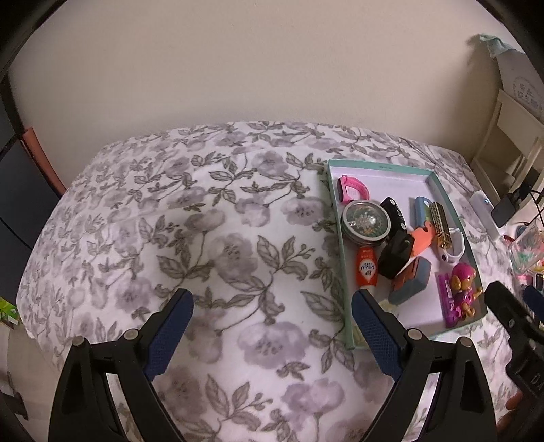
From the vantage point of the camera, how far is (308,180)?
1.156ft

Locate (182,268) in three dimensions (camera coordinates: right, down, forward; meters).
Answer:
(-0.126, 0.049, 0.275)

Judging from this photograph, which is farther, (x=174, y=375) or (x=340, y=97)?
(x=340, y=97)

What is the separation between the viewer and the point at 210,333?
223 millimetres

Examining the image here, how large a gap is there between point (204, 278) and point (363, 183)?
0.30 metres

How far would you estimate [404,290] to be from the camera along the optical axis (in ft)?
0.61

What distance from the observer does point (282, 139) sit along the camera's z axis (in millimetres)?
434

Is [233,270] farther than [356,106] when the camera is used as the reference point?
No

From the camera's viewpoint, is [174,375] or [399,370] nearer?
[399,370]

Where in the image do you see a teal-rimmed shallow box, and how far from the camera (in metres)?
[381,165], 0.332 metres

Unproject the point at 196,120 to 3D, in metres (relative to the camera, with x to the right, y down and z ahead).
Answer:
(-0.224, -0.336, 0.528)

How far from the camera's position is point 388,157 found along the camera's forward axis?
15.10 inches

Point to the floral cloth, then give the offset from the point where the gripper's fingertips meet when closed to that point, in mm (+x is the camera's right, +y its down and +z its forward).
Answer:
(204, 238), offset (-99, -28, 171)

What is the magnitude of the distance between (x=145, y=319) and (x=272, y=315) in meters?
0.18

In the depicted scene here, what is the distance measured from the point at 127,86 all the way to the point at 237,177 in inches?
21.70

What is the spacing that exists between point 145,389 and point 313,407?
206 mm

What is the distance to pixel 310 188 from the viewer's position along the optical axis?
1.117 ft

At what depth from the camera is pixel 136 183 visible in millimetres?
402

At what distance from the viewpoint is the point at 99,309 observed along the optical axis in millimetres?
237
